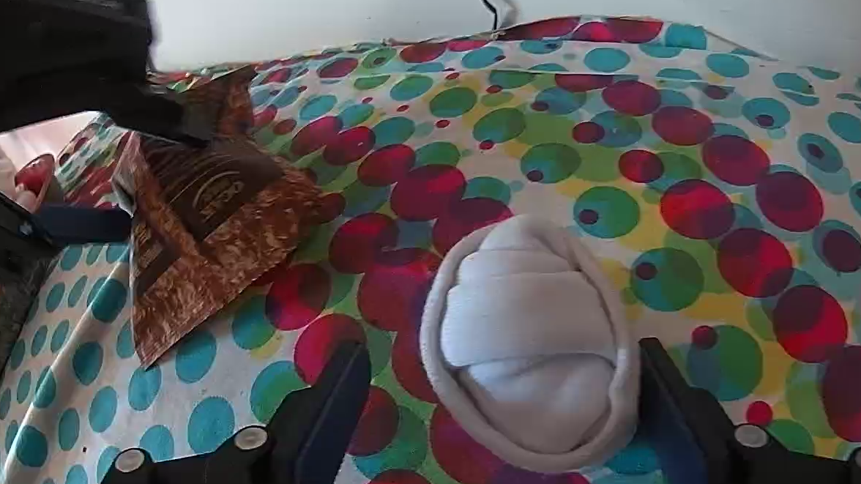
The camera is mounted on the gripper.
**Question:** Work out whether the rolled white sock or the cloth is the more distant one.
**Answer:** The cloth.

**Question:** What would you say the width of the rolled white sock is?
**Answer:** 2 in.

**Question:** What's the as-the-crow-flies distance from the cloth located at [754, 210] to the rolled white sock located at [531, 342]?
**Answer:** 4 in.

